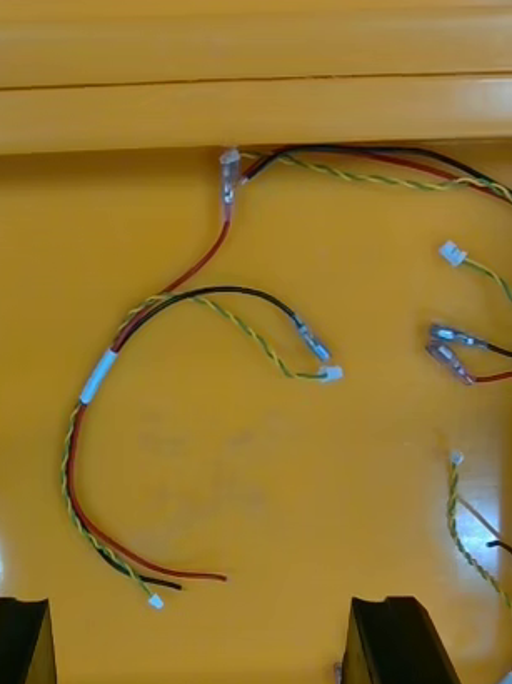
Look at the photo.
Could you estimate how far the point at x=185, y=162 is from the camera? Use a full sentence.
Along the camera's viewing axis, the point at x=185, y=162 is 22.1 centimetres out.

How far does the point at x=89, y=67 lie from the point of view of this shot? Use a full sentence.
The point at x=89, y=67 appears at a camera distance of 15.2 centimetres.

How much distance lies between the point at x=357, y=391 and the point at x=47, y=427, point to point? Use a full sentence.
distance from the point at x=357, y=391 to the point at x=47, y=427 is roughly 11.9 centimetres

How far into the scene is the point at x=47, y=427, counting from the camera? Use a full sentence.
The estimated depth of the point at x=47, y=427 from the camera is 24.9 centimetres.

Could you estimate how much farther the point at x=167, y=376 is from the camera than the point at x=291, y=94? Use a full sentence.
The depth of the point at x=167, y=376 minus the depth of the point at x=291, y=94 comes out to 8.9 centimetres.

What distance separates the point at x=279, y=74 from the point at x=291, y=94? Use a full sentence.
The real-world distance between the point at x=279, y=74 and the point at x=291, y=94 is approximately 0.6 centimetres.

